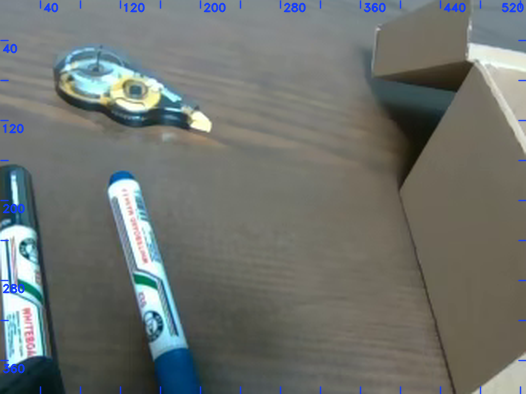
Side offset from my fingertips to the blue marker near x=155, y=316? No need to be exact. left by 2 in
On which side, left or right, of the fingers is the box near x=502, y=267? right
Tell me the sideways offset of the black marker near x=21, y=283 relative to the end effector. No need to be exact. left by 4 in
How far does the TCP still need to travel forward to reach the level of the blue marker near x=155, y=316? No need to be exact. 4 in
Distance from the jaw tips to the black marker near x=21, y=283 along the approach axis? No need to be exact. 4 in
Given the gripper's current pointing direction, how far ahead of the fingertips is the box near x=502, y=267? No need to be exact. 4 in
